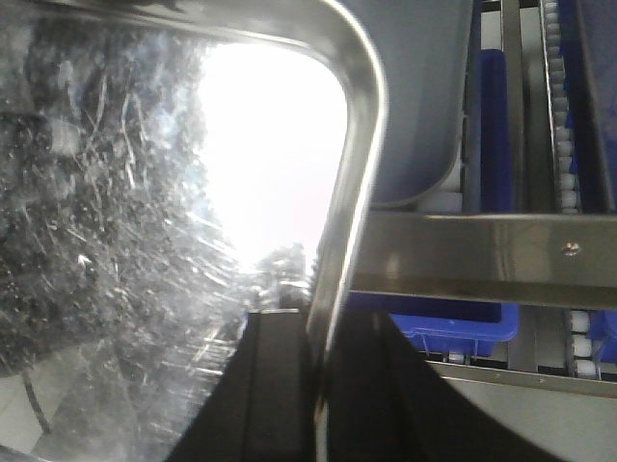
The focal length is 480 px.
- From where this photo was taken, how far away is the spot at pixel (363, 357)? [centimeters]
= 9.2
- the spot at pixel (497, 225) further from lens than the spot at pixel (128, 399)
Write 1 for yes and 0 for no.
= 1
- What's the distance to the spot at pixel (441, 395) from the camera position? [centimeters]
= 7.6
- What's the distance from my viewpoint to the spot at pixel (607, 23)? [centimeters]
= 29.0
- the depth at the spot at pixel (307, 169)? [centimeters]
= 14.6
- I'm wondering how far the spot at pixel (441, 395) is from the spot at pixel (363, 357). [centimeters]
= 1.9
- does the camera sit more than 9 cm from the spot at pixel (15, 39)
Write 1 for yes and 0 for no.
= 1
